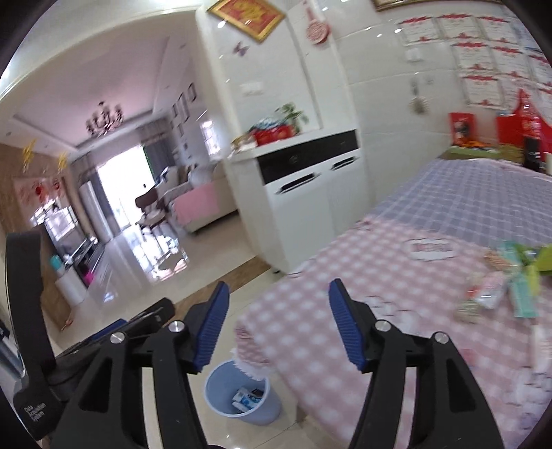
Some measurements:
> Depth reading at the white cabinet at column 310, row 207? Use m. Reply in plain English.
The depth at the white cabinet at column 310, row 207 is 1.248 meters.
> From the camera's point of view, is the pink checked tablecloth at column 310, row 314 more than 0.4 meters away? Write 1 for yes and 0 for no.
0
> the light blue waste bin at column 241, row 397 further from lens than the point at column 183, row 199
Write 1 for yes and 0 for no.
0
> Depth estimate for the point at column 421, row 380, please. Use m. Reply in plain English.
In camera coordinates, the point at column 421, row 380 has a depth of 0.052 meters.
> Where along the depth axis is the point at column 133, row 152, counting from the camera? Use m. Reply in plain English.
From the viewpoint of this photo, the point at column 133, row 152 is 4.395 meters away.
> I want to know how far the point at column 245, row 316 is from the camera. Use m. Reply in plain English.
The camera sees the point at column 245, row 316 at a depth of 0.260 meters.
